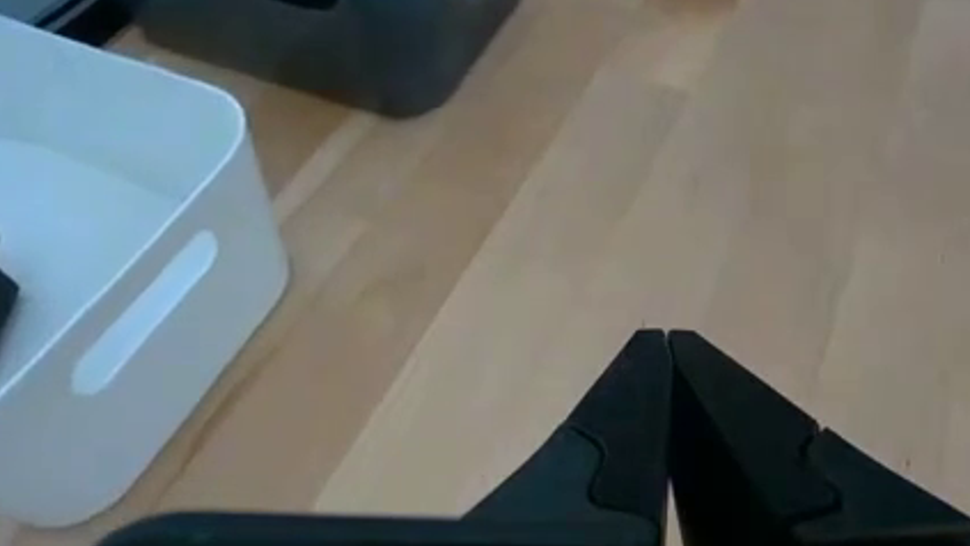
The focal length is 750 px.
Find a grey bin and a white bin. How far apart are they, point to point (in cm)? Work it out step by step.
Grey bin: pixel (379, 53), depth ≈ 32.0 cm
White bin: pixel (90, 147), depth ≈ 31.9 cm
Difference in the image plane ≈ 13.2 cm
Depth difference = 32.0 - 31.9 = 0.1 cm
Distance = sqrt(difference in the image plane^2 + depth difference^2) = sqrt(13.2^2 + 0.1^2) = 13.2 cm
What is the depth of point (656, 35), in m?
0.406
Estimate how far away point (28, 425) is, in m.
0.192
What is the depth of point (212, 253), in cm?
24.2
